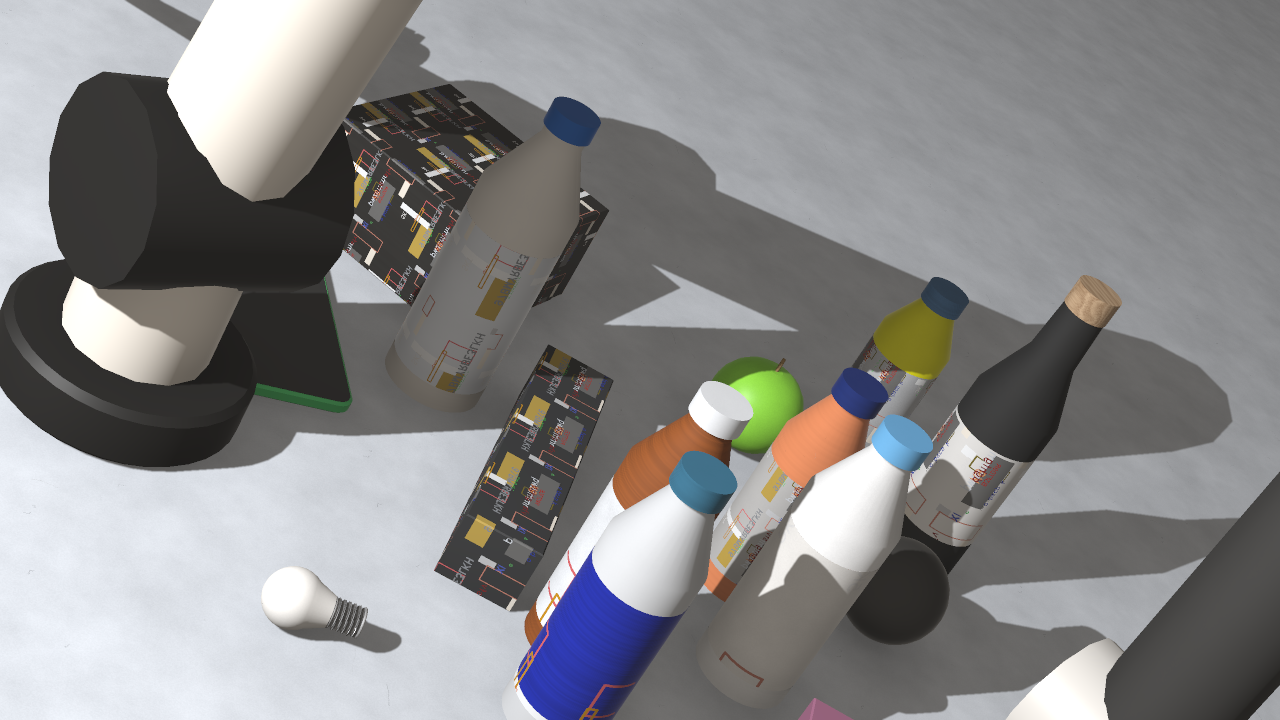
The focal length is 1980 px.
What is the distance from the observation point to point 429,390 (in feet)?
3.878

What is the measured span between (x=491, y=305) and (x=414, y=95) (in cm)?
24.2

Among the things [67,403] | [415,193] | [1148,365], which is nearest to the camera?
[67,403]

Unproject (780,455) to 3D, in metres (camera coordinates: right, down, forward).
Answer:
(0.081, 0.055, 1.136)

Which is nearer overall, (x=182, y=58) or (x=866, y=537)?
(x=182, y=58)

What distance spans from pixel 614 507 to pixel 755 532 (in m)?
0.165

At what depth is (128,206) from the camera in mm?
941

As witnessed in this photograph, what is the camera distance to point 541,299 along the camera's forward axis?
1.344 m

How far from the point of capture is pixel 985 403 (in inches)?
48.53

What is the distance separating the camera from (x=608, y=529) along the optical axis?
3.135ft

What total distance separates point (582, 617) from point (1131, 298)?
1.084 m

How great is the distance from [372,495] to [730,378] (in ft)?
0.970

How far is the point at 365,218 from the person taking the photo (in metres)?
1.267

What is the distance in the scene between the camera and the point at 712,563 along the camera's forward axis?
1.175m

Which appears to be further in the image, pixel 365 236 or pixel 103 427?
pixel 365 236

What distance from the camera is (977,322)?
168.2 centimetres

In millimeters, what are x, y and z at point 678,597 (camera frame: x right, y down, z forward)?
(18, 114, 947)
